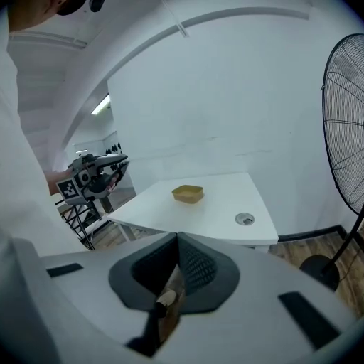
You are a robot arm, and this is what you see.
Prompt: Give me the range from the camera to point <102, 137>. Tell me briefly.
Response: It's about 331.7 cm away.

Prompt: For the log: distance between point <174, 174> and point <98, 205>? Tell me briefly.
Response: Roughly 250.8 cm.

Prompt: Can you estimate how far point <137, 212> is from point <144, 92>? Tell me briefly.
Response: ~99.6 cm

